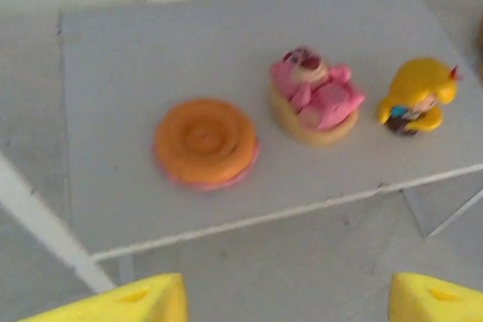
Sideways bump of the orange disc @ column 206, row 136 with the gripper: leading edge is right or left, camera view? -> left
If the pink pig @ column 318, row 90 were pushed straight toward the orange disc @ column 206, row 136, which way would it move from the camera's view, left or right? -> left
